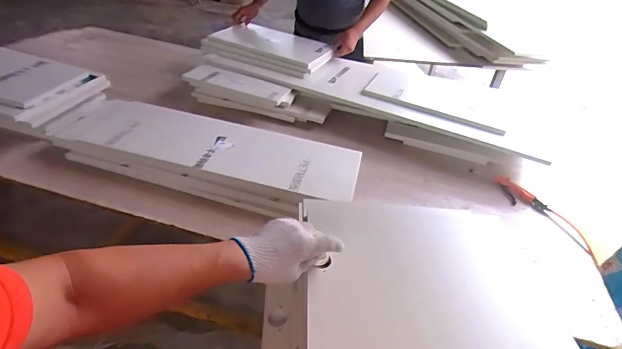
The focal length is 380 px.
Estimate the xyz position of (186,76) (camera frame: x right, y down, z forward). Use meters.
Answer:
(-0.486, -0.383, 1.501)

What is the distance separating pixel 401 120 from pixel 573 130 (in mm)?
1281

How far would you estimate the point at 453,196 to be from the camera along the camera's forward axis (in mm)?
1280

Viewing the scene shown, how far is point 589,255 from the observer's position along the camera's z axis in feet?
3.668

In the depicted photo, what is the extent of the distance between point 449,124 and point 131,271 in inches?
49.25

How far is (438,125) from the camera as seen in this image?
1.431 meters

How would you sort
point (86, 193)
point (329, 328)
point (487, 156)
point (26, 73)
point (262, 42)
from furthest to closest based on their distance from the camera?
point (262, 42), point (487, 156), point (26, 73), point (86, 193), point (329, 328)

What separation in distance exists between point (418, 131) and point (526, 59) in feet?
3.954

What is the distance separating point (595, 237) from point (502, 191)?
1.035 m

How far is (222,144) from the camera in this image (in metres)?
1.176

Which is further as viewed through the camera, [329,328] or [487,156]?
[487,156]

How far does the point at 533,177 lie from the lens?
7.259 feet

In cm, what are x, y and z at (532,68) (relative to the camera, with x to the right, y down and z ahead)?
(128.6, -61.5, 223.0)

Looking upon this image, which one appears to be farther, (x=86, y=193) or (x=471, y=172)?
(x=471, y=172)

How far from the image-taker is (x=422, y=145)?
1.467m

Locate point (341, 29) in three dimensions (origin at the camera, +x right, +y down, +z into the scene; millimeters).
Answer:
(144, -682, 1808)

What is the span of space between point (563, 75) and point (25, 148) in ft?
8.281

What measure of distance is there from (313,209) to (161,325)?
1.119 meters

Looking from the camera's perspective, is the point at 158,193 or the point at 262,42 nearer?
the point at 158,193

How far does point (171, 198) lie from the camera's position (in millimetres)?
1088

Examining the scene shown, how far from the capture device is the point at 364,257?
2.330ft

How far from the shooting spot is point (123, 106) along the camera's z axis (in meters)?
1.313

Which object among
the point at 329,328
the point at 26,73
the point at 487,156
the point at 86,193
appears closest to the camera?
the point at 329,328
